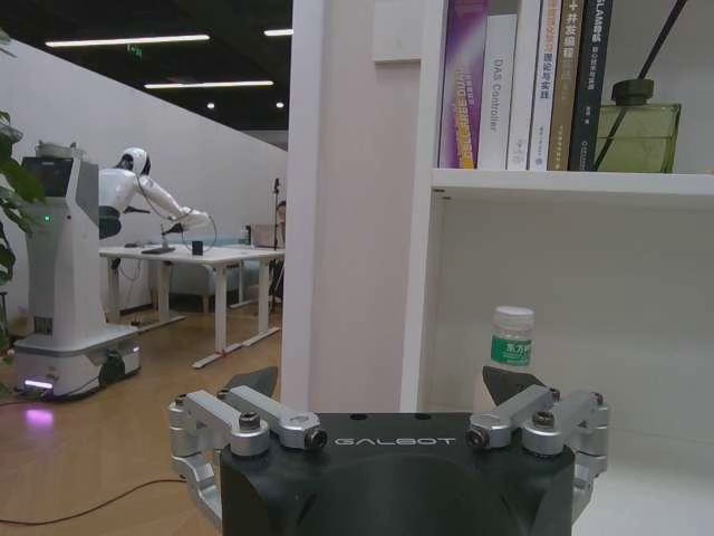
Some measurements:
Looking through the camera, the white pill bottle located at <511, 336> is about 0.46m away.
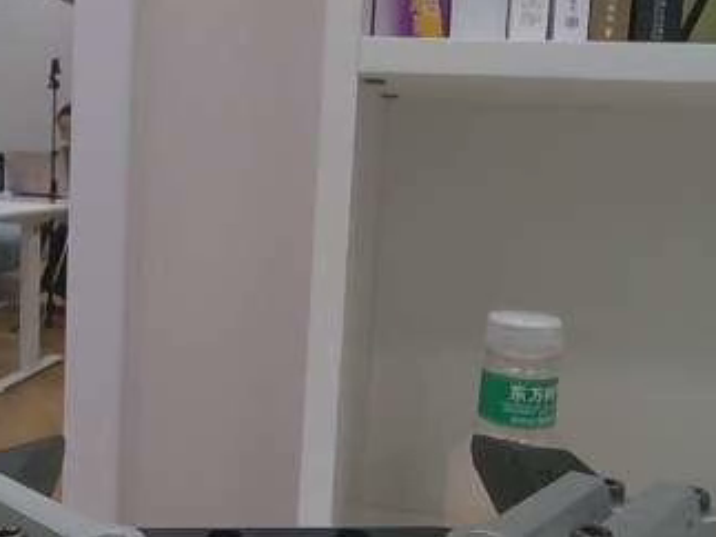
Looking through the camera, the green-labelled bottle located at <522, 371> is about 0.48m away.
